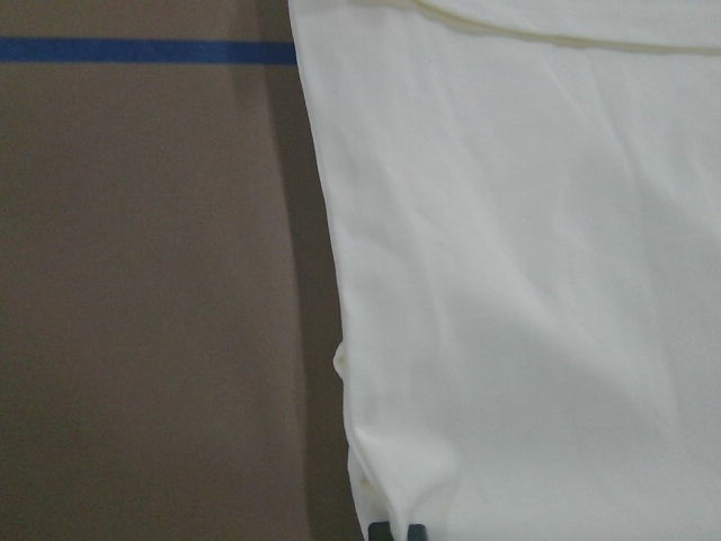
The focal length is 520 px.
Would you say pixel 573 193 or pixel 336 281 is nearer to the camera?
pixel 336 281

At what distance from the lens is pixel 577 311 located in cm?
19.8

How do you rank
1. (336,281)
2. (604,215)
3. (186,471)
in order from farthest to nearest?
1. (604,215)
2. (336,281)
3. (186,471)

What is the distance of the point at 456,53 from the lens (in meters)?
0.223

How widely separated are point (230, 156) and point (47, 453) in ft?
0.374

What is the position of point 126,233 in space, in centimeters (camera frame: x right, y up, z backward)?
(-8.0, 1.4, -17.9)

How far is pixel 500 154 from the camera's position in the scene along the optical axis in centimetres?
21.2

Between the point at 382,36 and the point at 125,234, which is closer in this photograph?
the point at 125,234

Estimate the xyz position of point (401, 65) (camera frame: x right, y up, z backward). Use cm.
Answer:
(1.7, 8.6, -21.6)

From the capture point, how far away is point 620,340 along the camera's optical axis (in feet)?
0.650

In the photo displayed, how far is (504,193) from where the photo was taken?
208 millimetres

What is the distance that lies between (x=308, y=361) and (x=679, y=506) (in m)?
0.143

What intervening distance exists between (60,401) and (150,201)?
71 mm

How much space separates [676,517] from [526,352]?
79 mm

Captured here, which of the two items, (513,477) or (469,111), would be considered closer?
(513,477)

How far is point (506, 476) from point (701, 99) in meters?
0.191

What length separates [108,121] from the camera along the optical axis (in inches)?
7.43

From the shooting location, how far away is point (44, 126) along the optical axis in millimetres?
184

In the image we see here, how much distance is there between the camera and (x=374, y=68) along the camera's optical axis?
0.700ft

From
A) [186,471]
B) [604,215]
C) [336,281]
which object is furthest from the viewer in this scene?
[604,215]

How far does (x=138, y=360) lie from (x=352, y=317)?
0.234 feet

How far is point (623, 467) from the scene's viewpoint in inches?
7.37

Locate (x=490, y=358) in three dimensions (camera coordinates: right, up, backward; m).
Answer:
(0.046, -0.030, -0.187)
